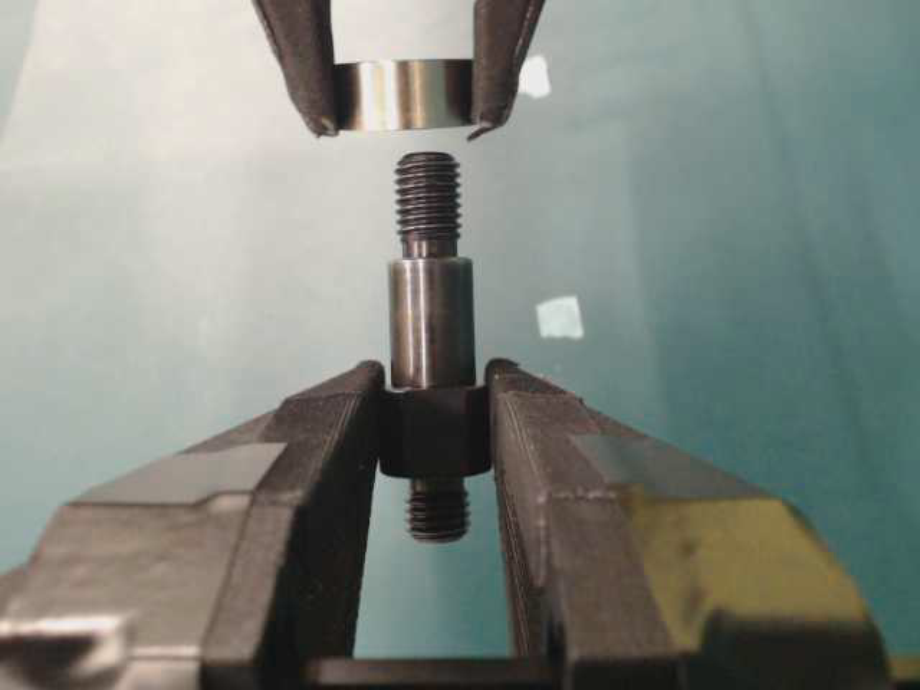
Q: How far does the camera sit from the washer near [410, 97] (inches)? Roughly is fine.
A: Roughly 5 in.
Q: Give me the range from the camera to the shaft near [429, 324]. In inches, please. Roughly is fine.
A: Roughly 6 in.
